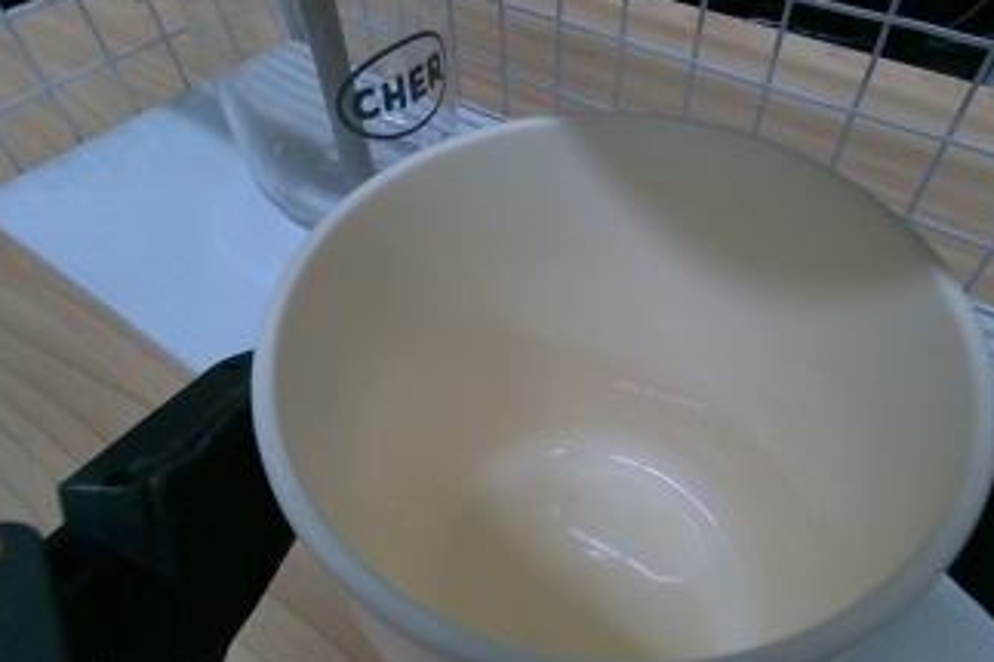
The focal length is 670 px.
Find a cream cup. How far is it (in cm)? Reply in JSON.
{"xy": [620, 432], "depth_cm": 14.7}
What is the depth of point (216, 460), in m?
0.07
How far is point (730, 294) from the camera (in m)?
0.11
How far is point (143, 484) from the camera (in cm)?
6.1
